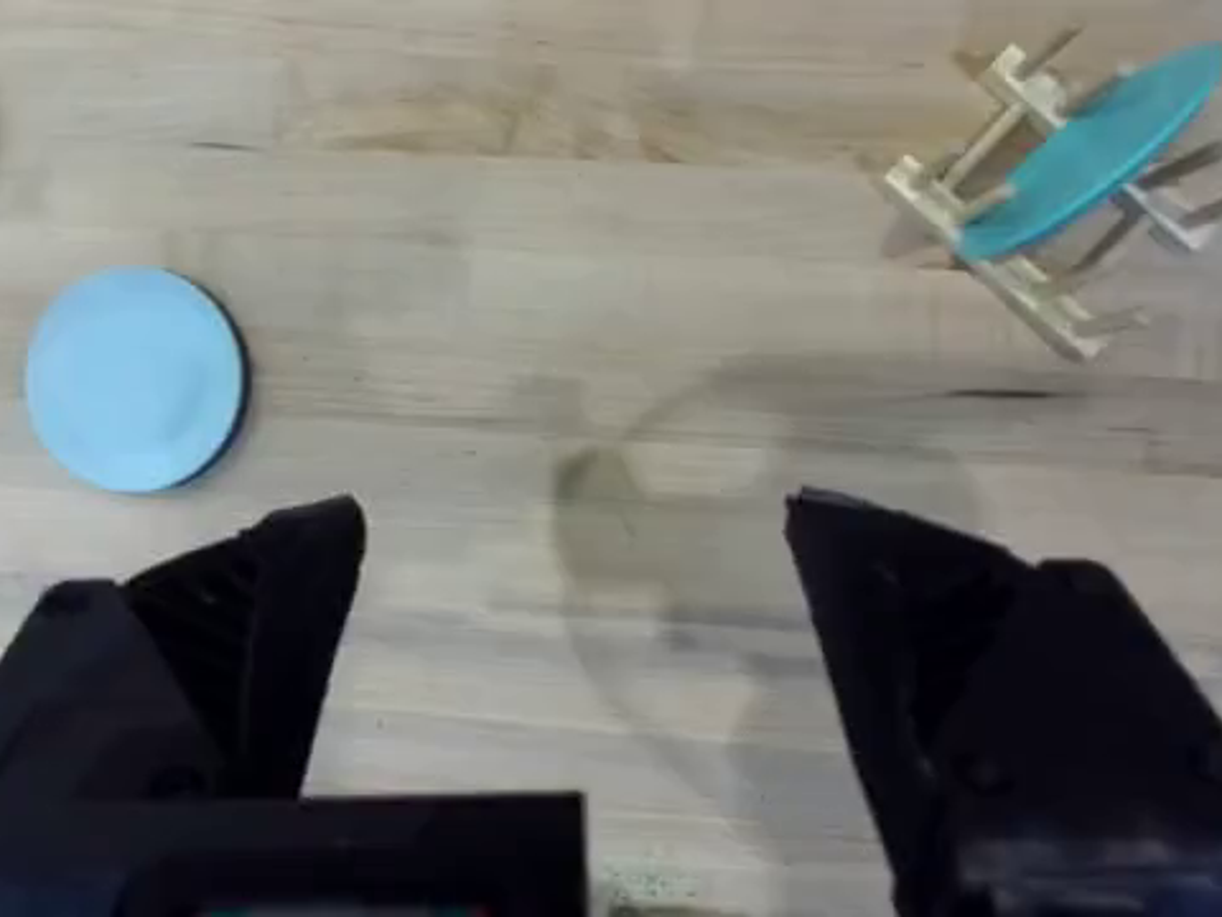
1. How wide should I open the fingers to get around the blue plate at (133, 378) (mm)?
119 mm
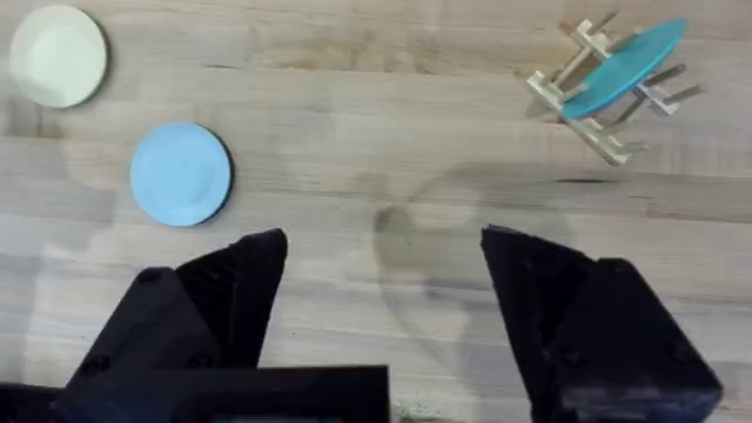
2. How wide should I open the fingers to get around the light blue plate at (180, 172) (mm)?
120 mm
